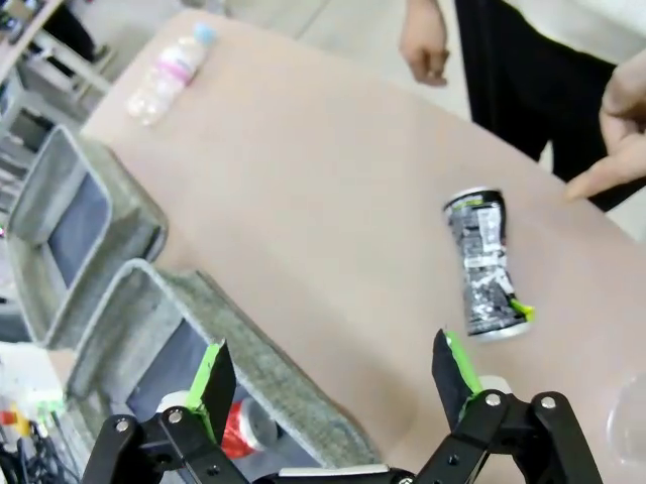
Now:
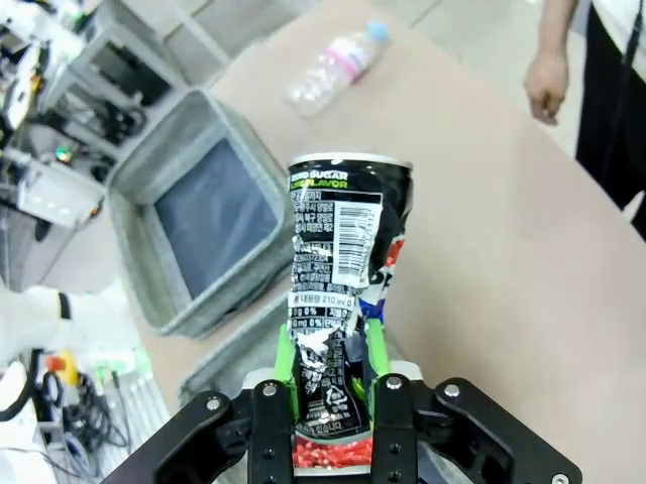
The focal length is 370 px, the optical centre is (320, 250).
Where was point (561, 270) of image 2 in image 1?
[495, 167]
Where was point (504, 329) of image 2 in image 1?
[452, 245]
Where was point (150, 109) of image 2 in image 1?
hidden
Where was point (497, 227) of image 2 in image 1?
[411, 153]
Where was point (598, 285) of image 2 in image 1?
[543, 168]
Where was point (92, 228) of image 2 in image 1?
hidden
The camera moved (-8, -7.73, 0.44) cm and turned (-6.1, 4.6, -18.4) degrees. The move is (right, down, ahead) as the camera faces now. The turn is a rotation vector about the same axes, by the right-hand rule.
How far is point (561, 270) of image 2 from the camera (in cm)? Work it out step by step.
Match in image 1: (495, 167)
Lens distortion: too large to triangulate
Estimated depth ≈ 30.7 cm
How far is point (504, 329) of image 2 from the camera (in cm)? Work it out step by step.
Match in image 1: (452, 245)
Lens distortion: too large to triangulate
Estimated depth ≈ 30.7 cm
